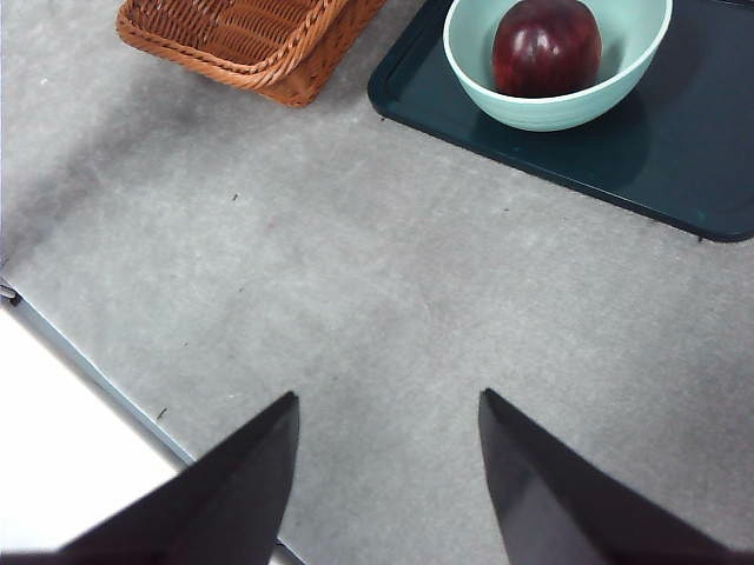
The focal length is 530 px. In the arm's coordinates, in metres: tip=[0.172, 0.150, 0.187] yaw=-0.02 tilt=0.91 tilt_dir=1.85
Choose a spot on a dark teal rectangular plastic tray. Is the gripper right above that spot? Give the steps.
Dark teal rectangular plastic tray: at (668, 155)
Going straight down, the gripper lands at: (502, 489)
Offset right in the picture ≈ 0.110 m
Offset up in the picture ≈ 0.173 m
Picture right, in the arm's axes = (cos(yaw), sin(yaw)) = (cos(-0.02), sin(-0.02)) = (1.000, -0.020)
Picture up, in the arm's axes = (-sin(yaw), cos(yaw)) = (0.020, 1.000)
Move = offset right * picture right + offset up * picture up = 0.110 * (1.000, -0.020) + 0.173 * (0.020, 1.000) = (0.113, 0.171) m
Target = tip + move = (0.172, 0.150) + (0.113, 0.171) = (0.285, 0.321) m
Length of the move = sqrt(0.113^2 + 0.171^2) = 0.205 m
Lined up (within 0.02 m)? 0.205 >= 0.02, so no
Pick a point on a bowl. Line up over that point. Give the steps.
Bowl: at (632, 24)
Going straight down, the gripper lands at: (502, 489)
Offset right in the picture ≈ 0.102 m
Offset up in the picture ≈ 0.243 m
Picture right, in the arm's axes = (cos(yaw), sin(yaw)) = (cos(-0.02), sin(-0.02)) = (1.000, -0.020)
Picture up, in the arm's axes = (-sin(yaw), cos(yaw)) = (0.020, 1.000)
Move = offset right * picture right + offset up * picture up = 0.102 * (1.000, -0.020) + 0.243 * (0.020, 1.000) = (0.107, 0.241) m
Target = tip + move = (0.172, 0.150) + (0.107, 0.241) = (0.279, 0.391) m
Length of the move = sqrt(0.107^2 + 0.241^2) = 0.264 m
Lined up before moving (within 0.02 m)? 0.264 >= 0.02, so no
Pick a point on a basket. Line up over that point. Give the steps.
Basket: at (229, 35)
Going straight down, the gripper lands at: (502, 489)
Offset right in the picture ≈ -0.190 m
Offset up in the picture ≈ 0.360 m
Picture right, in the arm's axes = (cos(yaw), sin(yaw)) = (cos(-0.02), sin(-0.02)) = (1.000, -0.020)
Picture up, in the arm's axes = (-sin(yaw), cos(yaw)) = (0.020, 1.000)
Move = offset right * picture right + offset up * picture up = -0.190 * (1.000, -0.020) + 0.360 * (0.020, 1.000) = (-0.183, 0.364) m
Target = tip + move = (0.172, 0.150) + (-0.183, 0.364) = (-0.011, 0.514) m
Length of the move = sqrt((-0.183)^2 + 0.364^2) = 0.407 m
Lined up before moving (within 0.02 m)? 0.407 >= 0.02, so no
